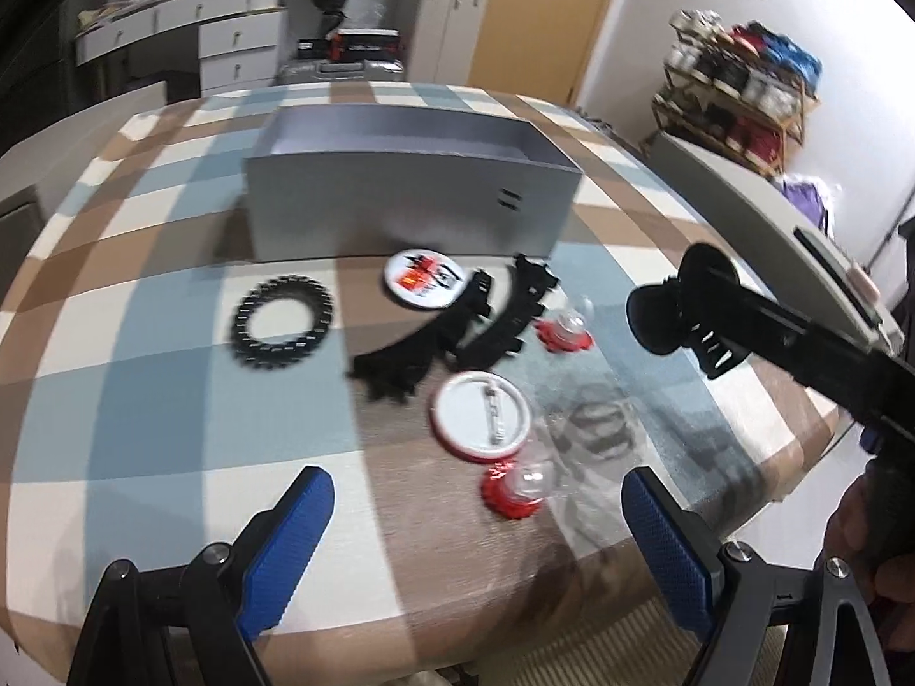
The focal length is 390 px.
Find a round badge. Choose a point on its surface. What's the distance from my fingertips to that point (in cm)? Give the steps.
Where the fingertips would meet: at (476, 470), depth ≈ 13.1 cm
Round badge: at (425, 278), depth ≈ 19.7 cm
Ahead = object depth - fingertip depth = 19.7 - 13.1 = 6.6 cm
Right of the fingertips ≈ -2.7 cm
Down from the fingertips ≈ -8.1 cm
Distance = √(ahead² + right² + down²) = √(6.6² + (-2.7)² + (-8.1)²) = 10.8 cm
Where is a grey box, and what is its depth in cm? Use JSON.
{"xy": [340, 181], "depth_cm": 16.6}
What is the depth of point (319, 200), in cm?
17.1
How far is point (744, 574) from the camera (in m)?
0.058
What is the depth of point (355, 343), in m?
0.170
